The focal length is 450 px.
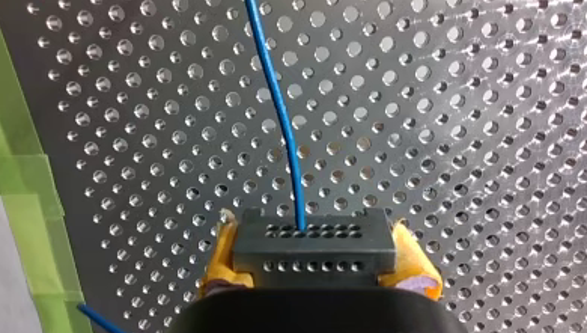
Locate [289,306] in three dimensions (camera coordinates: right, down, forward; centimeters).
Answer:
(-0.1, 2.6, 8.2)

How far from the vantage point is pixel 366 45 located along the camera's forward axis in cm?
27.7

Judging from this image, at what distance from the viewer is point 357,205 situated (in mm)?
309

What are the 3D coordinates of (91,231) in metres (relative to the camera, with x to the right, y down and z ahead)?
(-0.144, 0.046, 0.327)

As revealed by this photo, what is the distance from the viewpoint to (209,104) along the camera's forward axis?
295 millimetres

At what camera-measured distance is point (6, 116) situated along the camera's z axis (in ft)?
1.001

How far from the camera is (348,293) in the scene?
0.277 feet

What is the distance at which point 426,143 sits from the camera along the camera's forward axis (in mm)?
293

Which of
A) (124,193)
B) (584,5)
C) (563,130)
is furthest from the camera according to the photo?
(124,193)

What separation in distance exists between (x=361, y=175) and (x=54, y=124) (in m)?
0.206

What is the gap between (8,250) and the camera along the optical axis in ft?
1.110

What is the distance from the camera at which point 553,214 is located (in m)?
0.303

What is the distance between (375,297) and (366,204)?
22.9cm

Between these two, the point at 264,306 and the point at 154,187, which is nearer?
the point at 264,306

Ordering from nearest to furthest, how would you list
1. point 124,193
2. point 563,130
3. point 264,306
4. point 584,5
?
point 264,306 → point 584,5 → point 563,130 → point 124,193

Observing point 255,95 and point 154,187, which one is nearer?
point 255,95

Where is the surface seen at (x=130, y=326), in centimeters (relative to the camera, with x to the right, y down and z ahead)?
(-12.6, 12.3, 35.1)

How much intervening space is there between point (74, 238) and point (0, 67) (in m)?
0.124

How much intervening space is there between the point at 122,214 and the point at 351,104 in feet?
0.579

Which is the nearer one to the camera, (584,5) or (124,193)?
(584,5)

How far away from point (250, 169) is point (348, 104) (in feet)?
0.256

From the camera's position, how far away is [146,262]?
13.09 inches

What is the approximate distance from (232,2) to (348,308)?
0.767 ft
